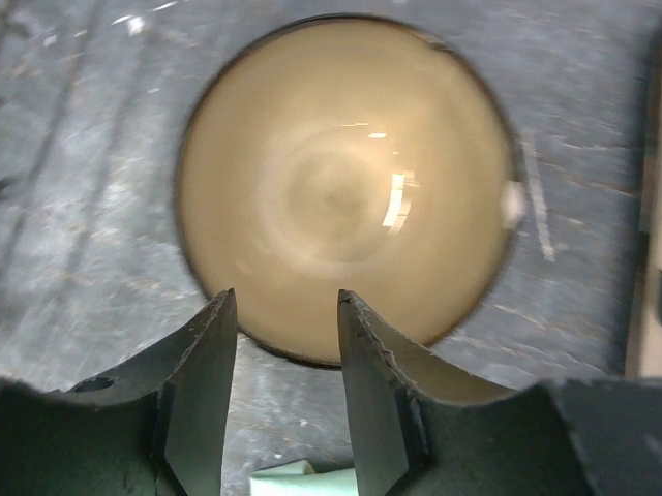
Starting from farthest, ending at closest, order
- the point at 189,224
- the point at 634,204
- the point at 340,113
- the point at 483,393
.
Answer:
the point at 634,204 → the point at 340,113 → the point at 189,224 → the point at 483,393

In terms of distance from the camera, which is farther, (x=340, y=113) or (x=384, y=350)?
(x=340, y=113)

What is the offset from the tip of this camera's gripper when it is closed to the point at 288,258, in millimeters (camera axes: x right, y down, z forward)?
(-6, -12, 63)

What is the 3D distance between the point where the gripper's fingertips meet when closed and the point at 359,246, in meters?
0.08

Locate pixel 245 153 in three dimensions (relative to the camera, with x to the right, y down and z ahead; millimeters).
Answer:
(-36, -39, 183)

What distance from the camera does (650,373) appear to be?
239 mm

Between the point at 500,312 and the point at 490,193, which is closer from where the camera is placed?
the point at 490,193

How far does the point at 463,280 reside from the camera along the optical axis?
0.18 meters

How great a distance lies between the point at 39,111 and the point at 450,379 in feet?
0.75

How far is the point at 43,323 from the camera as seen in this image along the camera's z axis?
0.729 ft

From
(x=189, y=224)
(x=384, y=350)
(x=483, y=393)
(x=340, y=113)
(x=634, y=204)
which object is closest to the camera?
(x=483, y=393)

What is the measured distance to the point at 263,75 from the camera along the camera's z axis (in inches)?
6.46

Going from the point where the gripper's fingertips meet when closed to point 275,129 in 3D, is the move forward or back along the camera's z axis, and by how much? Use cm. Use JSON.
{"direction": "forward", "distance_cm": 3.9}

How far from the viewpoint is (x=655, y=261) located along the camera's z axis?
8.97 inches

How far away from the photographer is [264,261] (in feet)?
0.66

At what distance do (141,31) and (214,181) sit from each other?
0.10 metres

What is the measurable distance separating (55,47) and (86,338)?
148mm

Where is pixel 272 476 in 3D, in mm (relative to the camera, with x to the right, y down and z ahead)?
(-31, 123, 236)

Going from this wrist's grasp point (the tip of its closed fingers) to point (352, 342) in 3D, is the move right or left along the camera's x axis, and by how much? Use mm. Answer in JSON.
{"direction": "right", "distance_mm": 19}

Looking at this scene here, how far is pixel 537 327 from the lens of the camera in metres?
0.25

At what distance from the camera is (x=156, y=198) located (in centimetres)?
22.0

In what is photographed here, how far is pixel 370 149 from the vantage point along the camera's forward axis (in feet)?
0.68

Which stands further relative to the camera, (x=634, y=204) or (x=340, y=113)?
(x=634, y=204)

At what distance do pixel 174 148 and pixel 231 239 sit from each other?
0.221 ft

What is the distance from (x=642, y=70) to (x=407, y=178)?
0.14 m

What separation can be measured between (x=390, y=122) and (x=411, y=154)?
17mm

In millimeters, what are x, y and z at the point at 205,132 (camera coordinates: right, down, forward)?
(-46, -42, 159)
